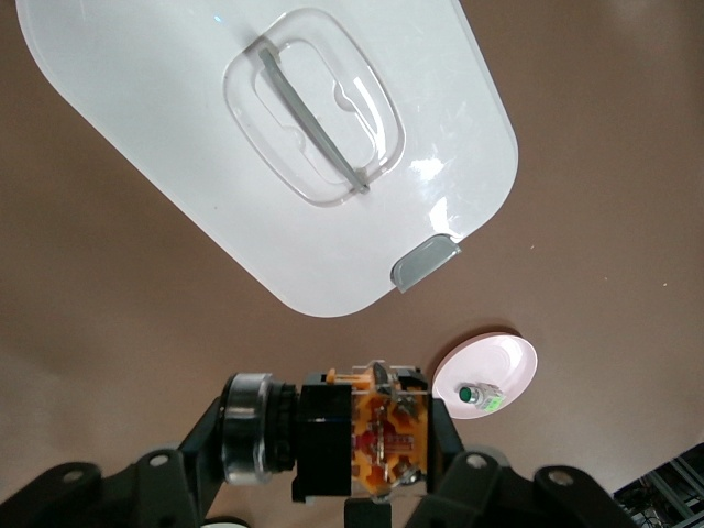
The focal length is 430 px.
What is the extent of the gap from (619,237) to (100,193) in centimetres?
67.2

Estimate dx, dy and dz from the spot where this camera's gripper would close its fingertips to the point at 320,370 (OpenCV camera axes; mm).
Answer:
(-40, 84, 451)

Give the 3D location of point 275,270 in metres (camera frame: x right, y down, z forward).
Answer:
(-0.065, 0.001, 0.348)

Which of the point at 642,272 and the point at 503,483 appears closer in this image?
the point at 503,483

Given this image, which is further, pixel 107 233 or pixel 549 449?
pixel 549 449

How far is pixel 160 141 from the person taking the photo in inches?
11.04

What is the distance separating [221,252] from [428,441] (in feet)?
1.321

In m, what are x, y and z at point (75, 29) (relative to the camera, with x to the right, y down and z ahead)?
(-0.159, -0.136, 0.239)

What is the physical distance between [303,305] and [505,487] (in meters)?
0.277

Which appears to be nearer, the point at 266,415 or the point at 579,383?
the point at 266,415

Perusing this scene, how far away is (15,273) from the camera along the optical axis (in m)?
0.447

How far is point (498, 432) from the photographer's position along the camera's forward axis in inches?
31.54

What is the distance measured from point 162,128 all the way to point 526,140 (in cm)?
40.3

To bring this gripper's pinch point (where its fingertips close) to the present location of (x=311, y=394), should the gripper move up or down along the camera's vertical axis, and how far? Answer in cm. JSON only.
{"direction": "up", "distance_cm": 2.2}

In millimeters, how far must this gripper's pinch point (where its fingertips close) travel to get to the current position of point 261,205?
198

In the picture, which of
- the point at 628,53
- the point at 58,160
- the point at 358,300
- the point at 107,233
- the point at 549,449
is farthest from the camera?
the point at 549,449

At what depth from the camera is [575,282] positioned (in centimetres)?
64.4

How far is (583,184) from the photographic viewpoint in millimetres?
554

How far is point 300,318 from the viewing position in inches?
22.07

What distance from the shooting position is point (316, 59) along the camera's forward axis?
276mm

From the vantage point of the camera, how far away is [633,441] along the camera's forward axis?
939mm

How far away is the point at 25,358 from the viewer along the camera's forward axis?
0.499m

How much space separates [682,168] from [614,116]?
0.158 metres

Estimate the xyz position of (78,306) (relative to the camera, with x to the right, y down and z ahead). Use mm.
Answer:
(-315, 43, 481)

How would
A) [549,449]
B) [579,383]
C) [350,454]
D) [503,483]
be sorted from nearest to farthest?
1. [503,483]
2. [350,454]
3. [579,383]
4. [549,449]

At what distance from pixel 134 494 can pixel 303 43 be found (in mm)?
260

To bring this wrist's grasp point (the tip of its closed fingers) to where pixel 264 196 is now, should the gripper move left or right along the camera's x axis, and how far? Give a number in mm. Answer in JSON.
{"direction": "left", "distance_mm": 57}
